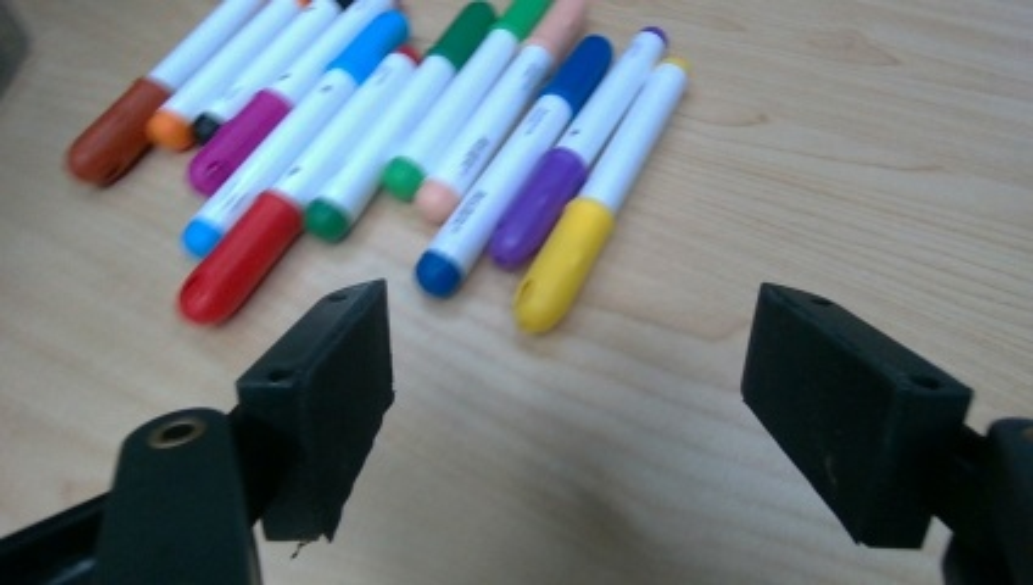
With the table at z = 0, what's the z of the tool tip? 4.7 centimetres
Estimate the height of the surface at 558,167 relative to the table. 1.7 centimetres
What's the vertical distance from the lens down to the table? 14.6 centimetres
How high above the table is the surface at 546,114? 1.5 centimetres
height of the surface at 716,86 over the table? 0.0 centimetres
